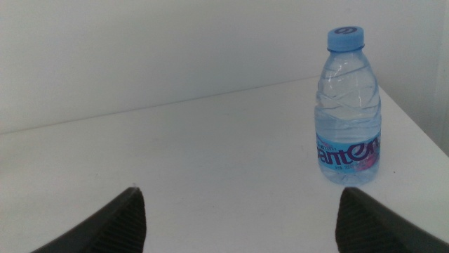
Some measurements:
Compute the lateral displacement of the bottle from the center of the fingertips. No need to be exact.
Answer:
Right by 11 centimetres.
Distance from the jaw tips to the bottle along the approach axis? No need to be exact.
Answer:
19 centimetres.
